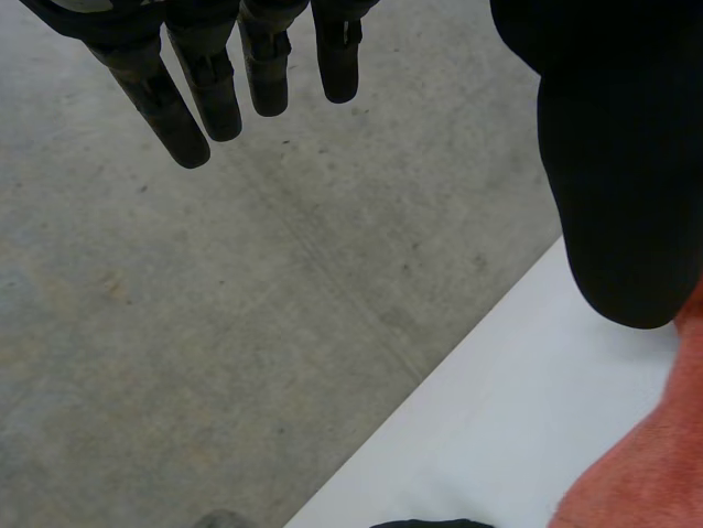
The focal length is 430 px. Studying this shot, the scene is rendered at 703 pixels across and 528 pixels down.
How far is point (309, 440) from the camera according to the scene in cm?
62.7

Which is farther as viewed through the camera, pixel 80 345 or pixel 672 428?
pixel 80 345

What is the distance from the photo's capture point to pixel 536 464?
0.36 m

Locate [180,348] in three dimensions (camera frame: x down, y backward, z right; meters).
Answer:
(0.117, -0.593, -0.236)

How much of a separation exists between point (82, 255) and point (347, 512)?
0.47 m

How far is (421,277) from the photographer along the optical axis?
0.71m

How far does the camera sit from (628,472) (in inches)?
10.72

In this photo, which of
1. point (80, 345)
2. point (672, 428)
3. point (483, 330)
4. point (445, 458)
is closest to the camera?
point (672, 428)

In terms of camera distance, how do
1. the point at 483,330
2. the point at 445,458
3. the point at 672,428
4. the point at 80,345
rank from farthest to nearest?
the point at 483,330 → the point at 80,345 → the point at 445,458 → the point at 672,428

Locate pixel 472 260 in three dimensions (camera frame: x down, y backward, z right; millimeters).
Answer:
(-6, -737, 206)

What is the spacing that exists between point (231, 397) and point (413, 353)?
0.929ft

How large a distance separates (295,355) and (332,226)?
0.20 metres

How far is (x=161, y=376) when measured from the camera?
0.58 m

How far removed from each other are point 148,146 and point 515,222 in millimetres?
609

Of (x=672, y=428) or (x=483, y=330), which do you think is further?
(x=483, y=330)

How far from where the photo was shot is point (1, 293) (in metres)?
0.54

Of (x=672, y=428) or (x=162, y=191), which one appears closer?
(x=672, y=428)

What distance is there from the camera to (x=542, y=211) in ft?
2.59

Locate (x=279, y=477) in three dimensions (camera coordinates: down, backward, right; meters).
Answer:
(0.304, -0.609, -0.102)

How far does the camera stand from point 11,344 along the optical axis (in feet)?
1.75

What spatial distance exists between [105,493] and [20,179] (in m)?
0.42

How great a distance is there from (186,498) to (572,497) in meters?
0.49

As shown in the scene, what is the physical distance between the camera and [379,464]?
0.55 metres
